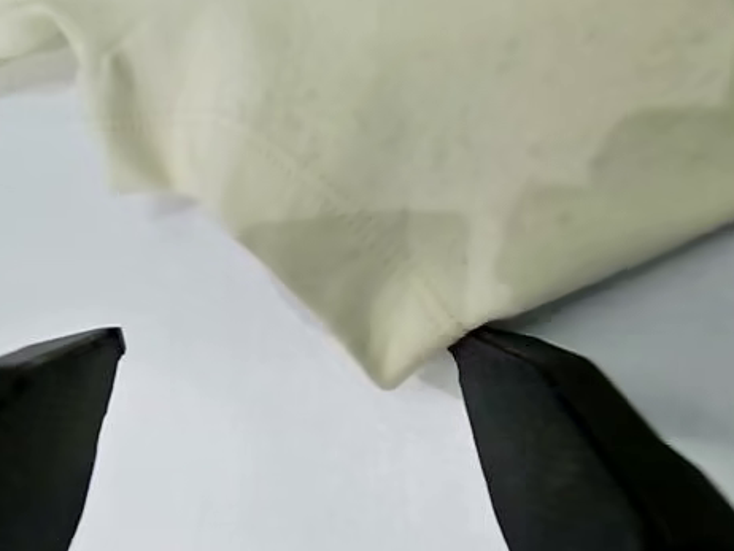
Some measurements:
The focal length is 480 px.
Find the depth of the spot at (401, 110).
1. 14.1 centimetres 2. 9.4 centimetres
2. 9.4 centimetres
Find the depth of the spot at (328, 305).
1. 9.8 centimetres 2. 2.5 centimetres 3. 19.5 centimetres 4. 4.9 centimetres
1. 9.8 centimetres
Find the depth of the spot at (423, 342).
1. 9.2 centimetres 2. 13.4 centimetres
1. 9.2 centimetres
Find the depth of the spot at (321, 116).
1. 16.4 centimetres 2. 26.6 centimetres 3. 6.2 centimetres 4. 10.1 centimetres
4. 10.1 centimetres
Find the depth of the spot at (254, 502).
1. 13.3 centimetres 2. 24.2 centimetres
1. 13.3 centimetres
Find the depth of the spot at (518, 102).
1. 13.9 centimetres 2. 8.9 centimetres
2. 8.9 centimetres
